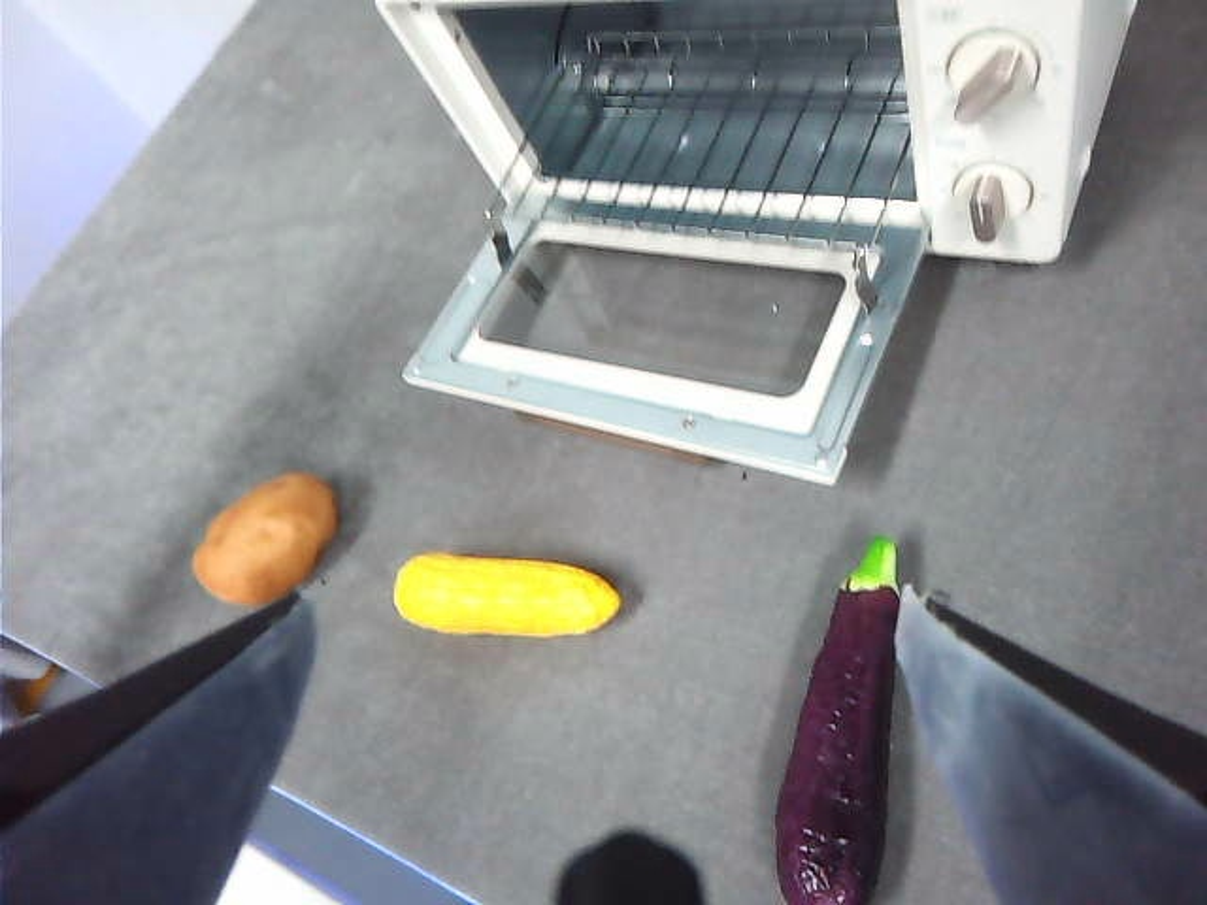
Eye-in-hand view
Does a push to the left in the image carry the corn toward or away from the eggplant?
Away from

If the matte brown potato is the target, which direction of camera turn would correct the aim, left or right?
Left

If this photo were rotated 180 degrees, would the eggplant end up right of centre?
No

If your eyes travel up the frame, which of the eggplant or the matte brown potato is the final one they meet?
The matte brown potato

Suppose the picture is drawn on a screen starting at its bottom row. Which shows up first, the eggplant or the corn?
The eggplant

If a robot asked for the rightmost of the corn and the matte brown potato picked the corn, did it make a mistake?
No

